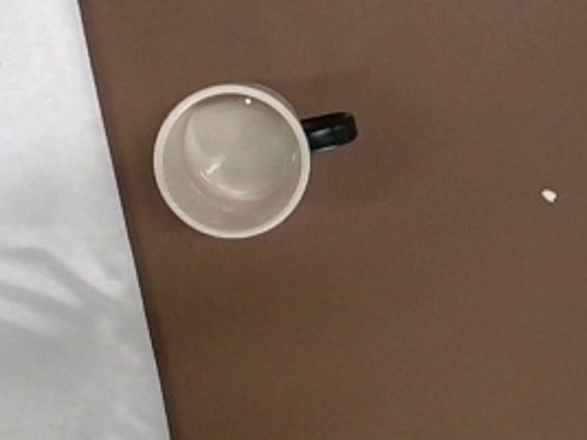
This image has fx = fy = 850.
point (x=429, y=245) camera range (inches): 24.3
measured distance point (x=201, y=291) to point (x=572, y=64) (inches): 12.2
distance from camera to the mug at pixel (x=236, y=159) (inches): 23.9
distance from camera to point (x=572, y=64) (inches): 23.0
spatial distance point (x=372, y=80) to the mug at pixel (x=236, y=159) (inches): 4.4
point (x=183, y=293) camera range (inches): 24.9
